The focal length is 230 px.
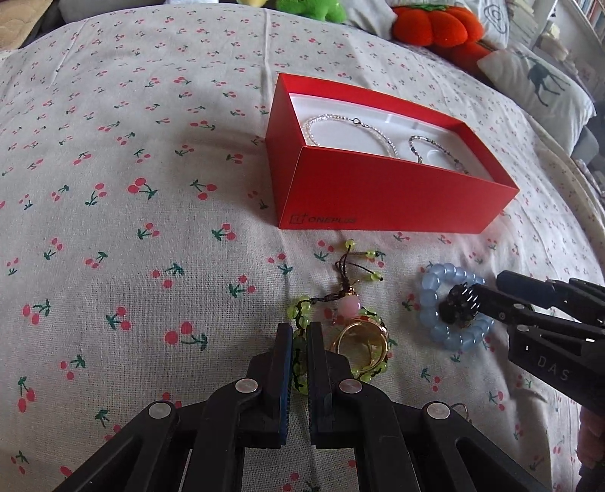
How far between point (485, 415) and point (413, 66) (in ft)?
1.646

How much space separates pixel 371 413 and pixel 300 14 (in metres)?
0.682

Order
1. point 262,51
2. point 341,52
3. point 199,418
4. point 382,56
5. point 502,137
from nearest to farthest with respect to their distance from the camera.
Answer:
point 199,418, point 262,51, point 341,52, point 382,56, point 502,137

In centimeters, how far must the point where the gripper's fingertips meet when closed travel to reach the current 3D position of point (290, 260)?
3.6

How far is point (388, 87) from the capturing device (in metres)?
0.324

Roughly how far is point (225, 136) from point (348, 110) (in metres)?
0.091

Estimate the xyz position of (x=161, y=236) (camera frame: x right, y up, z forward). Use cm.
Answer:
(-7.1, 0.9, 12.8)

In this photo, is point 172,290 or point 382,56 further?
point 382,56

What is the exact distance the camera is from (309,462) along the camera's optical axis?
0.091 meters

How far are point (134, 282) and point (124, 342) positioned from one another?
0.028 meters

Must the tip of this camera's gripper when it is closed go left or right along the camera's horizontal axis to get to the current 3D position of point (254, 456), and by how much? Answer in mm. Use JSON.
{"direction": "left", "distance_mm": 19}

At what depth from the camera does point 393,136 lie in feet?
0.621

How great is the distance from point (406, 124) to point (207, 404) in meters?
0.230

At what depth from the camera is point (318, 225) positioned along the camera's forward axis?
0.535 feet

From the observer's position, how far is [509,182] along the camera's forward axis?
17.4 centimetres

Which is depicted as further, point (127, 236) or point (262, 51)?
point (262, 51)

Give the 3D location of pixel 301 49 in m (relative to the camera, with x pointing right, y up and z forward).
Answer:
(-0.002, 0.279, 0.306)

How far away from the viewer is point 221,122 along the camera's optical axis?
0.191 metres

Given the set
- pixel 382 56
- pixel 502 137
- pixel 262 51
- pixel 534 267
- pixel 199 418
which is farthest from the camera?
pixel 502 137

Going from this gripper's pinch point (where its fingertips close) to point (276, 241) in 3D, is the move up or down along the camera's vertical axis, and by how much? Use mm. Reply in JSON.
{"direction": "up", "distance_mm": 42}

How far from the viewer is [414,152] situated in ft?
0.601

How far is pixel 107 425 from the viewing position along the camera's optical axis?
0.078m

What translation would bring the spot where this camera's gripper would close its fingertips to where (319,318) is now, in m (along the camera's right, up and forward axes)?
(0.008, 0.004, 0.004)

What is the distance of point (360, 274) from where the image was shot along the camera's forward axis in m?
0.156

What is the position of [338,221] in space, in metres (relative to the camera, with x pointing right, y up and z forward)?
(0.021, 0.019, 0.164)

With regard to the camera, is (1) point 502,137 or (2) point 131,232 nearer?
(2) point 131,232

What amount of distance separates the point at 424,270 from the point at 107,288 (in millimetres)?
181
